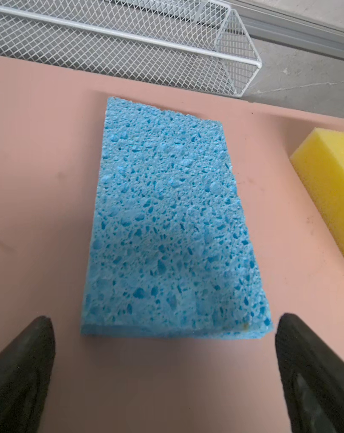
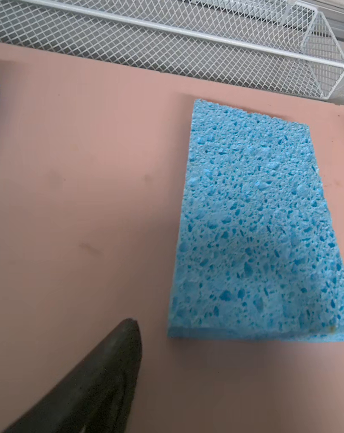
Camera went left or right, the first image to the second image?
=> left
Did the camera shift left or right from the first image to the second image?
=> left
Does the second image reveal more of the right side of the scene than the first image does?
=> no
